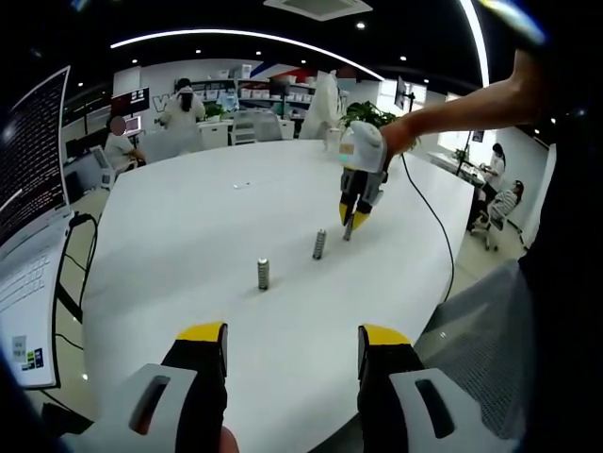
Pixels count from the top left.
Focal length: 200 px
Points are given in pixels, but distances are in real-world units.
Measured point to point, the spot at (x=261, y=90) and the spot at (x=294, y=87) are 92.4 cm apart.
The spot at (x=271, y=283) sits 30.3 cm from the camera.
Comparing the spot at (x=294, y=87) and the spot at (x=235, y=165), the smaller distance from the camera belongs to the spot at (x=235, y=165).
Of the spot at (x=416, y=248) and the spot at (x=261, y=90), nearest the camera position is the spot at (x=416, y=248).
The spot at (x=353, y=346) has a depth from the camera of 22.4 cm.
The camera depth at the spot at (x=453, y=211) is 63.5 cm.
